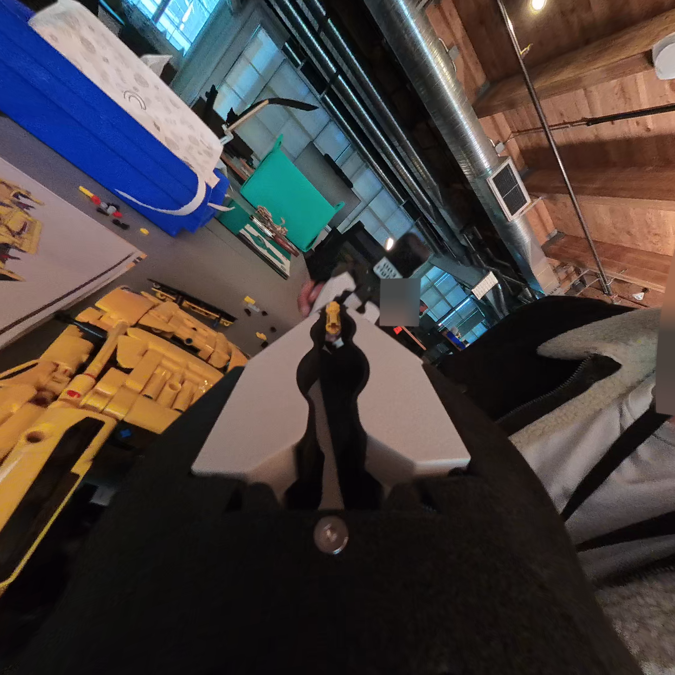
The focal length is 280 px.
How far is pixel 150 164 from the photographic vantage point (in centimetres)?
38.3

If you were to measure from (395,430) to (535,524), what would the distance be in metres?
0.032

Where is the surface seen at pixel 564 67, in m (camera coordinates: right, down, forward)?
(1.998, -2.379, 2.497)

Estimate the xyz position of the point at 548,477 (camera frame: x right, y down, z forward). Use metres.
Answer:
(0.213, 0.142, 0.286)

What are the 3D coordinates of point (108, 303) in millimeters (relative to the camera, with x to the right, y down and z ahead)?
(-152, -22, 188)

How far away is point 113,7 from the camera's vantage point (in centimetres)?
413.8

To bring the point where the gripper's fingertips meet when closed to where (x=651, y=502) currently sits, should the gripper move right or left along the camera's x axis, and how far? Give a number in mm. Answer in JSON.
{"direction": "right", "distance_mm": 265}

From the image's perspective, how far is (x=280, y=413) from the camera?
77 mm

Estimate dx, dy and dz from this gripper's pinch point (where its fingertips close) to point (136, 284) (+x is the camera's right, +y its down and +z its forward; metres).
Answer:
(-0.211, -0.041, 0.145)

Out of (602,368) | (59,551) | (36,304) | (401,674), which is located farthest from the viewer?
(602,368)

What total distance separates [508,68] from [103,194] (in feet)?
14.885

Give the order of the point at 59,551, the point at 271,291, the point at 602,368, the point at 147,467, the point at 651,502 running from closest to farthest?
the point at 147,467, the point at 59,551, the point at 651,502, the point at 602,368, the point at 271,291

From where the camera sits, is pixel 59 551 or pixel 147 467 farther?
pixel 59 551

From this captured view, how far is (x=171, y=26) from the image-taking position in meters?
4.627

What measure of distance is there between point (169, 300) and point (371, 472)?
0.315m

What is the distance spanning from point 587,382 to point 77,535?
40.8cm

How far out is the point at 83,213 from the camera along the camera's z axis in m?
0.314

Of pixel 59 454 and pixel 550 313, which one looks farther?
pixel 550 313

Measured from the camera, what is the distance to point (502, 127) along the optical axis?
3.779 metres

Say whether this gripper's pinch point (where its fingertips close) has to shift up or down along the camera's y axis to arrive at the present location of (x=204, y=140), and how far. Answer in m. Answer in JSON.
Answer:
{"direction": "up", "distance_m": 0.347}

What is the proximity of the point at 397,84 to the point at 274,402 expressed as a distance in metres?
5.914

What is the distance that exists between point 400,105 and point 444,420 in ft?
19.775

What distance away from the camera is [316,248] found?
2.364m

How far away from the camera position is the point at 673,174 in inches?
101.09

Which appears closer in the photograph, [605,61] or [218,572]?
[218,572]

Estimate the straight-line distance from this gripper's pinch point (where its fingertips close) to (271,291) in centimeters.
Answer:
49.3

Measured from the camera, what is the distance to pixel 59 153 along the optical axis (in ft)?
1.201
